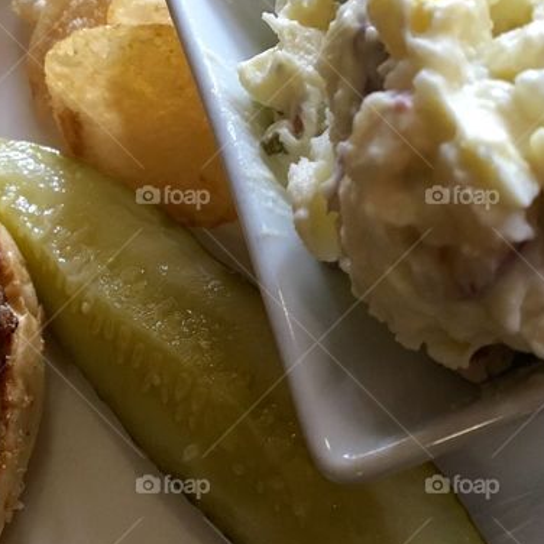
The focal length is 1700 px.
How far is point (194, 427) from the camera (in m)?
0.272
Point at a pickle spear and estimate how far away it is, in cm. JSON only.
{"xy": [236, 414], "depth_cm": 27.0}
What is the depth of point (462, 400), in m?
0.234
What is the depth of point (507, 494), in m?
0.268
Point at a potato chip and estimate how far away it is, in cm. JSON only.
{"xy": [139, 117], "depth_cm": 28.4}
